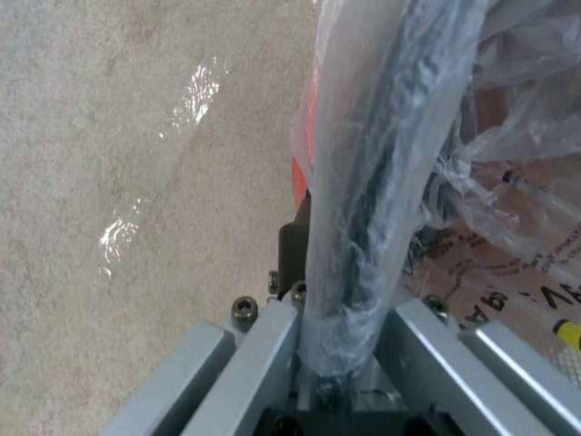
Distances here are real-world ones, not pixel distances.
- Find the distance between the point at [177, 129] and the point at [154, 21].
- Approximately 13.3 centimeters.
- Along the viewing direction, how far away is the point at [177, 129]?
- I'd say 42.4 centimeters.
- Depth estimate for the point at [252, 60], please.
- I'd say 43.0 centimeters.
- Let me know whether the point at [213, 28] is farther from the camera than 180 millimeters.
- yes
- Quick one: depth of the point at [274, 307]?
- Somewhere near 8.9 centimeters.
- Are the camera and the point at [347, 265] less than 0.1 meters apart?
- yes
